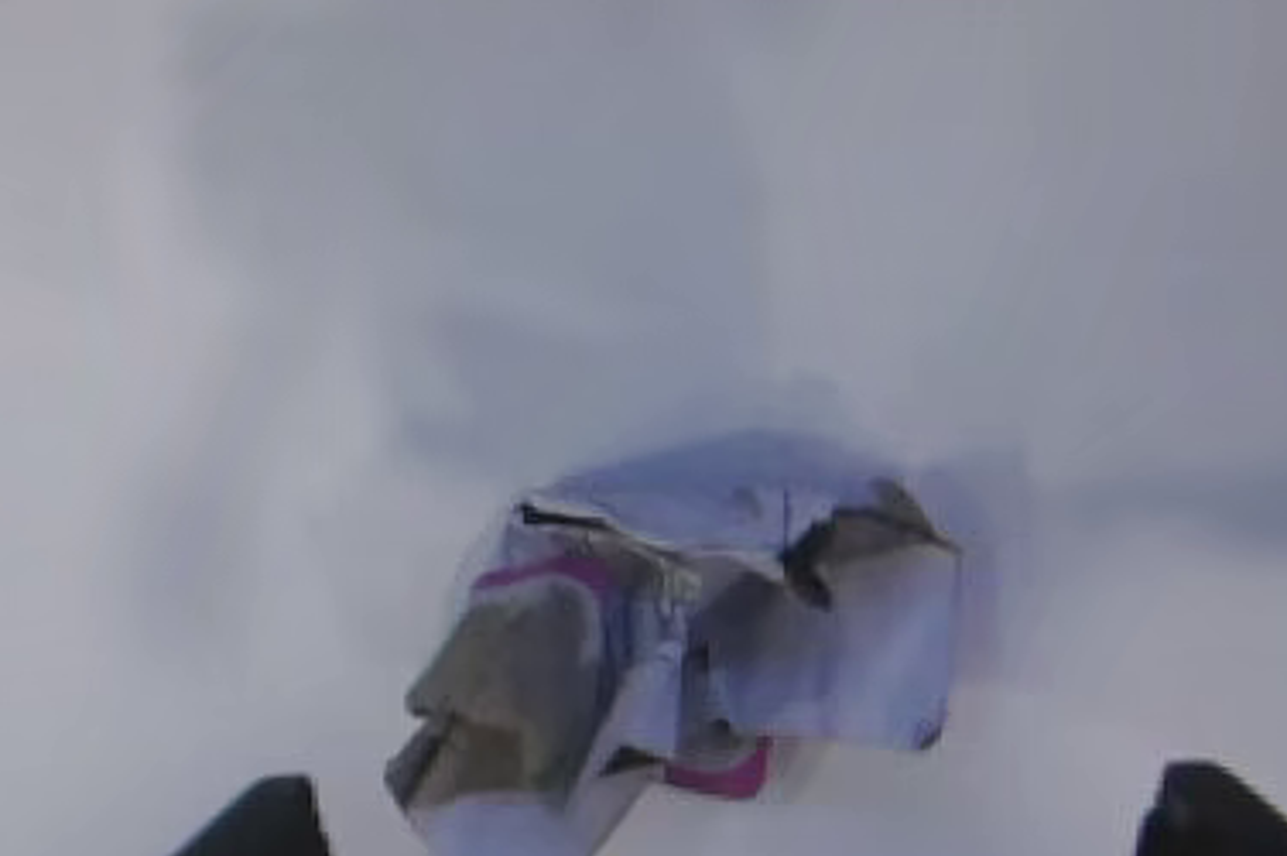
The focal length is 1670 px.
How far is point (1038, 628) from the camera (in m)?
0.177
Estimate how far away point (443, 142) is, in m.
0.177
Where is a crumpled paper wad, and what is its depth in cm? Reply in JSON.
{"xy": [665, 672], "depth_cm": 15.6}
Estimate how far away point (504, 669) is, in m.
0.160
